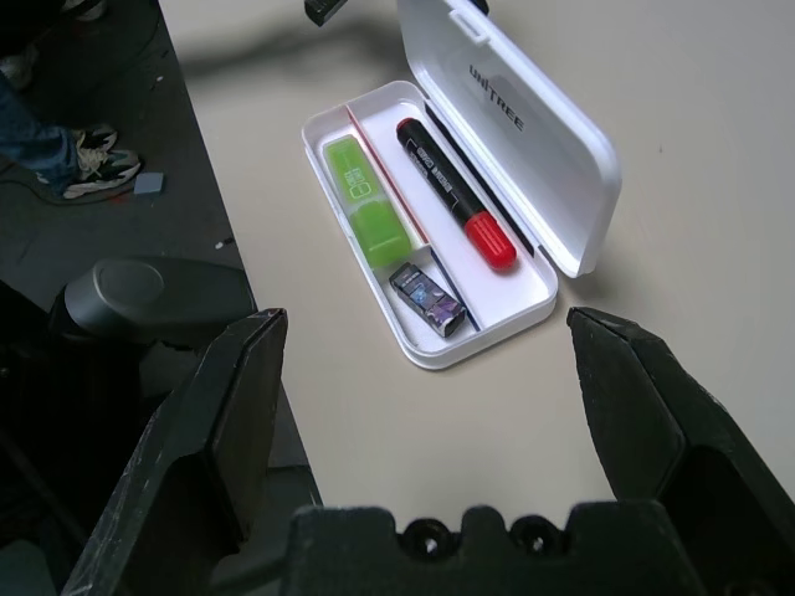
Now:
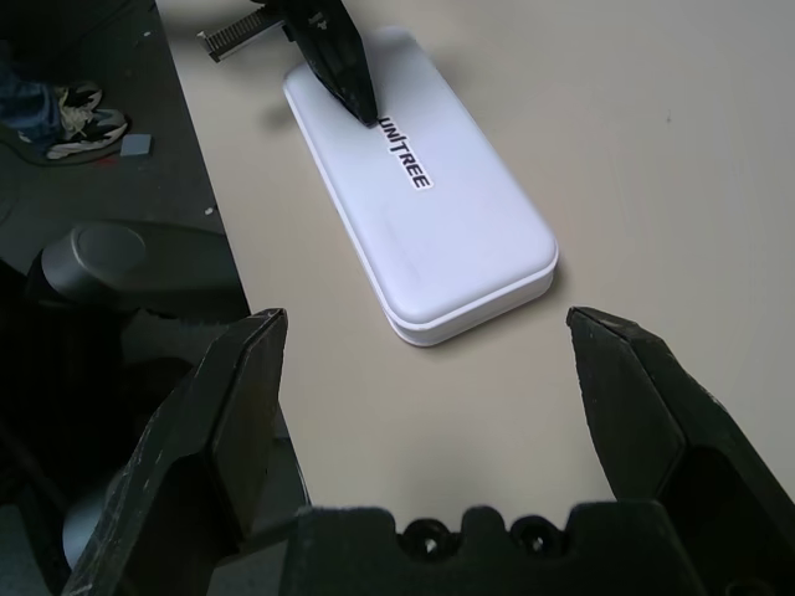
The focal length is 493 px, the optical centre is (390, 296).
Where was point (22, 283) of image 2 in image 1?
[46, 319]
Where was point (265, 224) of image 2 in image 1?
[280, 256]
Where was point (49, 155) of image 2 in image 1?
[65, 195]
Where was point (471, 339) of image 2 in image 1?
[480, 361]
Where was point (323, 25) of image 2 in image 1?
moved
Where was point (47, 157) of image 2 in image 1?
[64, 196]
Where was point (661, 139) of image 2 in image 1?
[655, 167]
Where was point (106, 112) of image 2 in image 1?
[120, 153]
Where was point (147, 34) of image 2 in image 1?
[160, 78]
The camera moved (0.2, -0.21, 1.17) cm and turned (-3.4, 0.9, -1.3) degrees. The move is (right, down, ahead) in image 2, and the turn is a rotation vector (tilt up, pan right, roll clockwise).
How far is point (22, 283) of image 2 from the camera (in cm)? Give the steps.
In image 1: (46, 319)
Lens distortion: small
With the camera's turn undone = (46, 319) rotated by (3.4, -0.9, 1.3) degrees = (34, 282)
Disparity in x = 34 − 22 = 12 px
Pixels from centre = 34 − 390 = -356 px
Depth = (focal length × move right − pixels from centre × move ahead) ÷ disparity = (493 × 0.2 − (-356) × 1.17) ÷ 12 = (98.6 − (-416.52)) ÷ 12 = 515.12 ÷ 12 = 42.9 cm
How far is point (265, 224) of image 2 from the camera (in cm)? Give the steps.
In image 1: (280, 256)
Lens distortion: small
With the camera's turn undone = (280, 256) rotated by (3.4, -0.9, 1.3) degrees = (272, 224)
Disparity in x = 272 − 265 = 7 px, too small to triangulate
Depth by eye ≈ 28.1 cm
